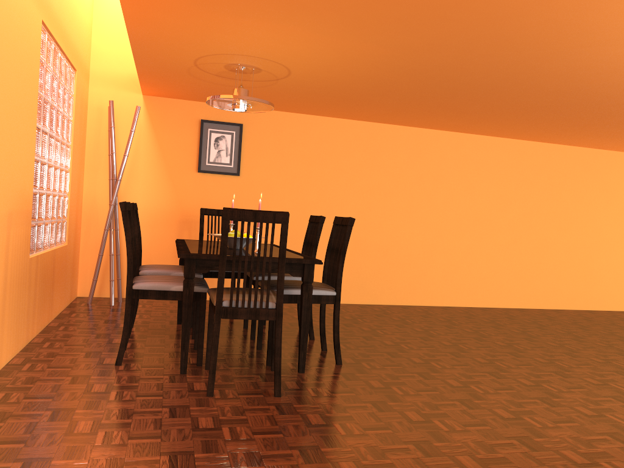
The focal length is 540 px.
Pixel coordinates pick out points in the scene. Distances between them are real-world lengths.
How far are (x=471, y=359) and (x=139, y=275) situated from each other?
2.04 meters

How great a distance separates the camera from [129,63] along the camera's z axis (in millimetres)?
4495

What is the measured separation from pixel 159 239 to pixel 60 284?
3.45 ft

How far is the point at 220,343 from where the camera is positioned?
10.5 feet

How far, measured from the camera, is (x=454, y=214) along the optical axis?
17.5 feet

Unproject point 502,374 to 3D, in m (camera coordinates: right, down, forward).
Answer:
(1.04, 0.77, 2.95)

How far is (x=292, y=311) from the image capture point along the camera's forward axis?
14.6ft

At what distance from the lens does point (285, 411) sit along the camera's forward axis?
2.17 m

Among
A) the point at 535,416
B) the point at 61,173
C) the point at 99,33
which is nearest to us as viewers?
the point at 535,416

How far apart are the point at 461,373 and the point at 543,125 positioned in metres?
2.71

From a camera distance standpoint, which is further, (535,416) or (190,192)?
(190,192)

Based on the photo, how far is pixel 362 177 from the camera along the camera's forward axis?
16.6 ft

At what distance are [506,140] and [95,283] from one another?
13.3ft

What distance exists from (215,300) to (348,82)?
1980 mm

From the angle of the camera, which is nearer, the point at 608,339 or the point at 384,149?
the point at 608,339

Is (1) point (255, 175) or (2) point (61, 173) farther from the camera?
(1) point (255, 175)

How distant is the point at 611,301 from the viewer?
5845mm

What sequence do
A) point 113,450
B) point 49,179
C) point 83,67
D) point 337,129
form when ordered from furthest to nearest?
1. point 337,129
2. point 83,67
3. point 49,179
4. point 113,450

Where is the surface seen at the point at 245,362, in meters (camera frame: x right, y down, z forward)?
(-0.35, 0.68, 2.83)

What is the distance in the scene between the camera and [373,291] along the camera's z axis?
5137mm

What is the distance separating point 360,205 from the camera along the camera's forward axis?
507 cm

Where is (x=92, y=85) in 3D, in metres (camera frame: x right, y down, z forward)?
(-1.80, -1.22, 4.43)

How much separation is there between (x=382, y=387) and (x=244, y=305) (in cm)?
79
